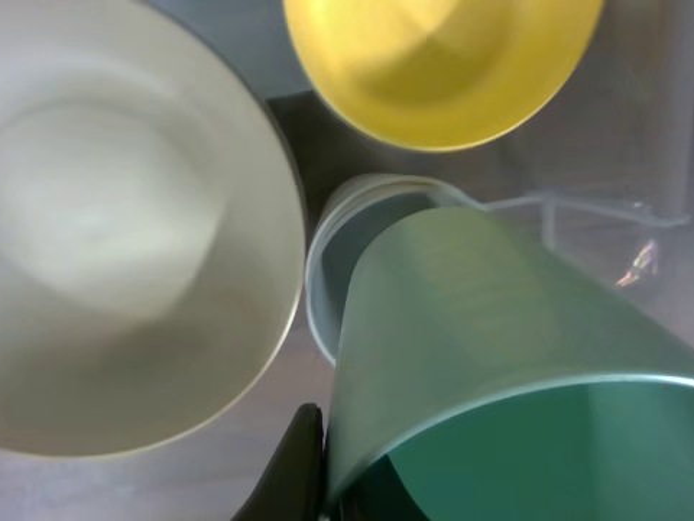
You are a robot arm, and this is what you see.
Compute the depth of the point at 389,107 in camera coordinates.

about 0.22 m

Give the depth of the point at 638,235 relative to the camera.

about 0.29 m

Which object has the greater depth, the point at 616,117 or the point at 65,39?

the point at 616,117

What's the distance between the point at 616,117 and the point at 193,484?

about 0.35 m

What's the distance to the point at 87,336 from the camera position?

about 0.25 m

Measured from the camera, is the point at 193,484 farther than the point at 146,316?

yes

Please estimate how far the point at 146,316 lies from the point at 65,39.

about 0.14 m

